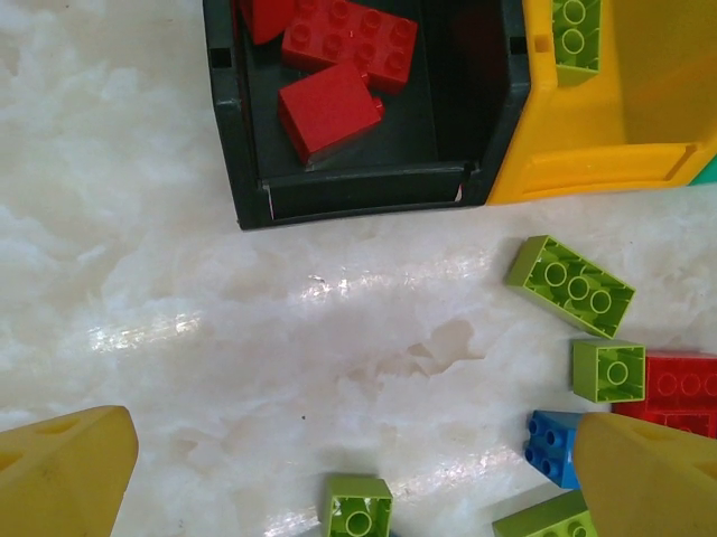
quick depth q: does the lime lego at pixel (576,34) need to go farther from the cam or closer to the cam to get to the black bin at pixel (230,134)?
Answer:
closer
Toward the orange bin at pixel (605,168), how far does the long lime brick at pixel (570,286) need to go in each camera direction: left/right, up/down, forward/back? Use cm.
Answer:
right by 0, then up by 6, then back by 3
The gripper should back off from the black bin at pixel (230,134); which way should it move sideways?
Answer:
right
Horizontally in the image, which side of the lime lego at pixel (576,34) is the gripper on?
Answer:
left
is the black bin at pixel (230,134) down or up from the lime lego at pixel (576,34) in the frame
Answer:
down
